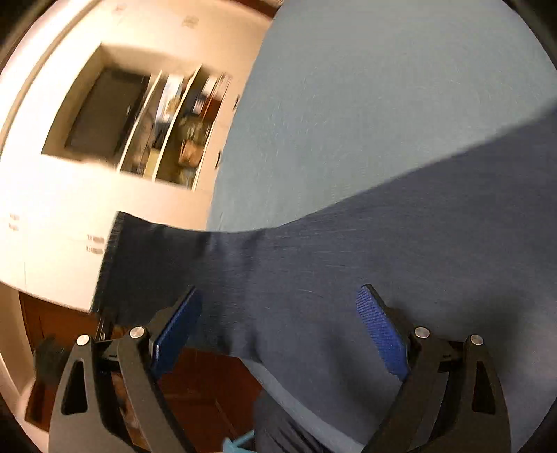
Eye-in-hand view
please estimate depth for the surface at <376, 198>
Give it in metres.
approximately 0.169 metres

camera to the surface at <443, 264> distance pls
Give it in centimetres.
approximately 11.2 centimetres

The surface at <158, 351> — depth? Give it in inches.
approximately 2.4 inches

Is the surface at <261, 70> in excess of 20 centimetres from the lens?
yep

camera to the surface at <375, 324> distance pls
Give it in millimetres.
approximately 87 millimetres

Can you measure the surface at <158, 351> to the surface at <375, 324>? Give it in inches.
approximately 3.7 inches

